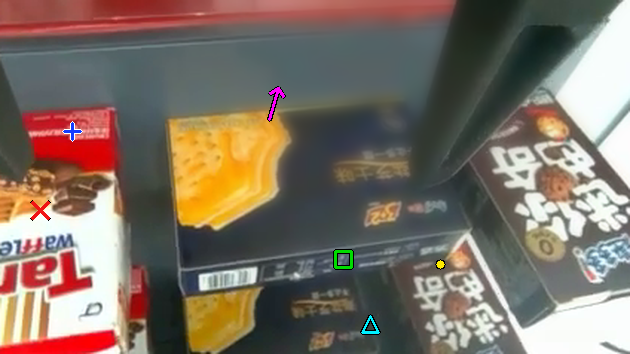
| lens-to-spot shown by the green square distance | 27 cm |
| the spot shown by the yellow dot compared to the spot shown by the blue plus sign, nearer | the spot shown by the blue plus sign |
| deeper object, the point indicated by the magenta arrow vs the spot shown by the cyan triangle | the spot shown by the cyan triangle |
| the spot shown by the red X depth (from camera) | 23 cm |
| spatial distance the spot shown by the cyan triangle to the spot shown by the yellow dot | 9 cm |
